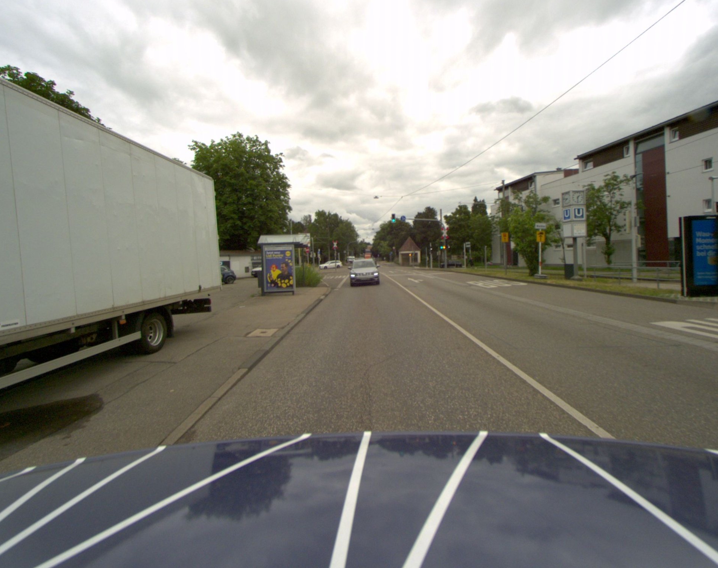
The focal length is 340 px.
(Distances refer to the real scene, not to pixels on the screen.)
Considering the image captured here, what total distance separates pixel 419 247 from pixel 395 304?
60.1 metres

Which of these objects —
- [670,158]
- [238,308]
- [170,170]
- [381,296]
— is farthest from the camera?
[670,158]

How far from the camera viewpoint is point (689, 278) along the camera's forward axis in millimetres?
9580

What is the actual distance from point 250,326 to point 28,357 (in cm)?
474

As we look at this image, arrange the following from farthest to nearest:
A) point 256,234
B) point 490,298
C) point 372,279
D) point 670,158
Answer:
point 256,234 → point 670,158 → point 372,279 → point 490,298

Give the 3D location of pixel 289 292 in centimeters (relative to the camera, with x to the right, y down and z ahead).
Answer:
(-304, 35, 1517)

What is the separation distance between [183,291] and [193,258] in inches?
31.3

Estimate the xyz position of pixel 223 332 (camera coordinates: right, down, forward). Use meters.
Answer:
(-3.21, 1.12, 8.31)

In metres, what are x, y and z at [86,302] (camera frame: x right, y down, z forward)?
(-3.37, 0.22, 4.37)

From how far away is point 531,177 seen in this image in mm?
39834

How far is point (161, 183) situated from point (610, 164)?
35634mm

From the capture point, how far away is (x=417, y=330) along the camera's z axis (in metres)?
8.17

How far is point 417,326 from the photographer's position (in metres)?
8.56

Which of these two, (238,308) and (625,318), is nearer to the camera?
(625,318)

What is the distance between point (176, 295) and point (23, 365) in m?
2.27

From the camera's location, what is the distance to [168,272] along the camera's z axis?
19.9 ft

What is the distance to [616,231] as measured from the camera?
89.4 ft

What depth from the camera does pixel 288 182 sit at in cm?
4285

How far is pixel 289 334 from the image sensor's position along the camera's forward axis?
314 inches

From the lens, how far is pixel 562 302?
465 inches

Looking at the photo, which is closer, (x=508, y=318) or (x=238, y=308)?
(x=508, y=318)

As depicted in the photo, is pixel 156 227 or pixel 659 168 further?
pixel 659 168

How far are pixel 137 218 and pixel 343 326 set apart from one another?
513cm
